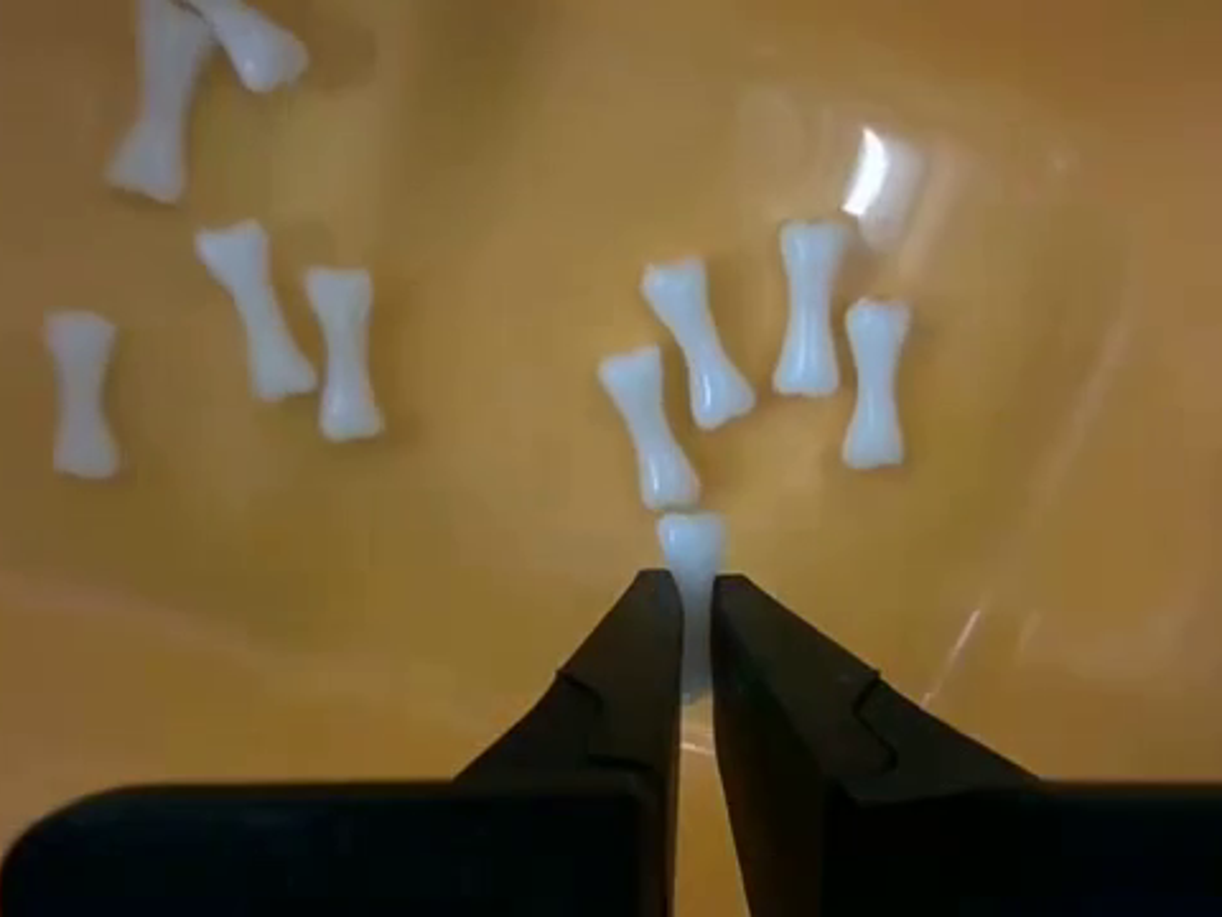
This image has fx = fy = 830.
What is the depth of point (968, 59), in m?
0.112
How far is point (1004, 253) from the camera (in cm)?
11.8
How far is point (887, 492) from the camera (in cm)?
12.9
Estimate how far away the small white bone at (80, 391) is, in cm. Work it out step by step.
True size ≈ 2.5 cm
Opposite edges: (79, 311), (83, 477)
Size in the image = √((83 − 79)² + (477 − 311)²) = 166 px
Depth = focal length × true size ÷ size in the image = 830 × 2.5 ÷ 166 = 12.5 cm
